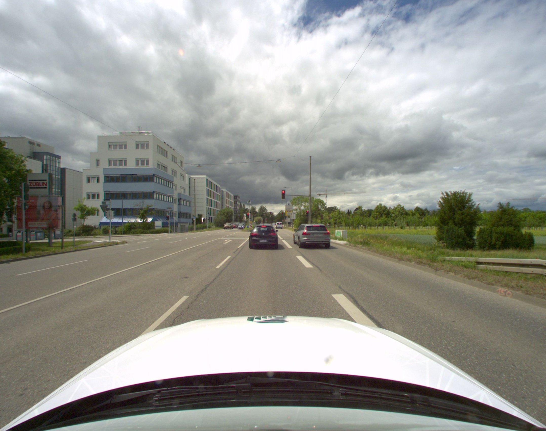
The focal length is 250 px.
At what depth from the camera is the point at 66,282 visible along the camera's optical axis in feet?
20.6

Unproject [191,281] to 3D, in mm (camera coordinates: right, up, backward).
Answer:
(-2186, -1745, -6418)

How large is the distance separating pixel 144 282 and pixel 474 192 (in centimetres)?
2625

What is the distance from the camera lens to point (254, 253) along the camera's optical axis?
1232 cm

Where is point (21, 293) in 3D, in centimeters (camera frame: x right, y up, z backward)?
(-578, -177, -534)

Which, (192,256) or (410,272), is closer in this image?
(410,272)

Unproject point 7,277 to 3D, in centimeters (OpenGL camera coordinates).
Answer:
(-828, -191, -726)

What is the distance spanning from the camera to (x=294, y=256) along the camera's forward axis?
11.1m

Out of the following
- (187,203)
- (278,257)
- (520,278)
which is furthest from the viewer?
(187,203)

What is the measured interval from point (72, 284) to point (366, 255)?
10.6m

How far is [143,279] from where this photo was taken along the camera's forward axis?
6545 mm

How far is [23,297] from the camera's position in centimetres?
503

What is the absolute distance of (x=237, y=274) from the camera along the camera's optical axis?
7.26m

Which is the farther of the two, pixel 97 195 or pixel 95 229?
pixel 97 195

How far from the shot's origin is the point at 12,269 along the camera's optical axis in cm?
877

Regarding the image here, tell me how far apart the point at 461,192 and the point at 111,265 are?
26.8m

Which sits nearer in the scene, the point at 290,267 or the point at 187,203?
the point at 290,267

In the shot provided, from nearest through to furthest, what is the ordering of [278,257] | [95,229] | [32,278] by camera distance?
[32,278]
[278,257]
[95,229]

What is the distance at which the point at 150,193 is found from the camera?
5179cm

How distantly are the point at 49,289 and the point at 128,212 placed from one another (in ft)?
176

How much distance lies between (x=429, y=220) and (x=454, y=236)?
198ft

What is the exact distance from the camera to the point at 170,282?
249 inches

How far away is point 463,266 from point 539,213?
321ft
